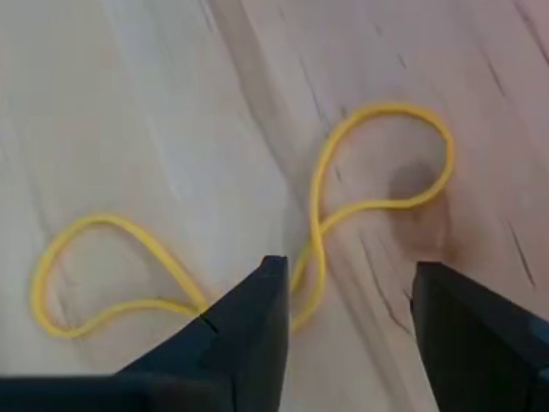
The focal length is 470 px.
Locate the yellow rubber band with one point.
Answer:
(316,238)

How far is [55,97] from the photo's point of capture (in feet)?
0.524

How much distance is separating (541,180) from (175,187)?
10.3 cm

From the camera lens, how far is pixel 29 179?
16.1 cm

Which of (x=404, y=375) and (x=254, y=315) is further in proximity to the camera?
(x=404, y=375)

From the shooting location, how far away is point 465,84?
4.84 inches

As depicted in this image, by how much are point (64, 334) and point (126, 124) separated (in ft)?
0.223

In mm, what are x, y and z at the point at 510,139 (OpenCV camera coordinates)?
(62, -17, 119)

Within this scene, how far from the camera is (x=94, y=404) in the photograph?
0.037 m

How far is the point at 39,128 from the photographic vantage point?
0.161 meters

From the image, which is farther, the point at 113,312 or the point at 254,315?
the point at 113,312

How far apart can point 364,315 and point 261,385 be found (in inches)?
2.30

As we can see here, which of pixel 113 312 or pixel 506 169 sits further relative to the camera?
pixel 113 312

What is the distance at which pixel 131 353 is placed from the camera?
0.147 m

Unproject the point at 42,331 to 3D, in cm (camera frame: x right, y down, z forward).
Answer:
(-7.3, 4.0, 15.6)

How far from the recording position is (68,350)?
153mm

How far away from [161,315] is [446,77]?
0.352 feet

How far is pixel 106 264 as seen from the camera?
15.1 centimetres
